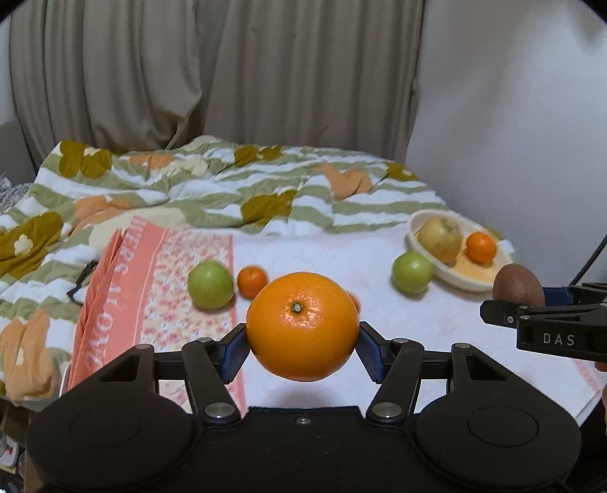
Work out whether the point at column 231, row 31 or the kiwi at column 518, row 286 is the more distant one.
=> the point at column 231, row 31
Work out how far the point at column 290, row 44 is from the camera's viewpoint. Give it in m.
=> 1.060 metres
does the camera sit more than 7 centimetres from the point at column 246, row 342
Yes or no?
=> yes
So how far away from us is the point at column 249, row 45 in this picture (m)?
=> 1.023 metres
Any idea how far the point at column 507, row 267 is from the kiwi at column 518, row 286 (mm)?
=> 25 millimetres
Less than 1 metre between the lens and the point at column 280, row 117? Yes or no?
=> no
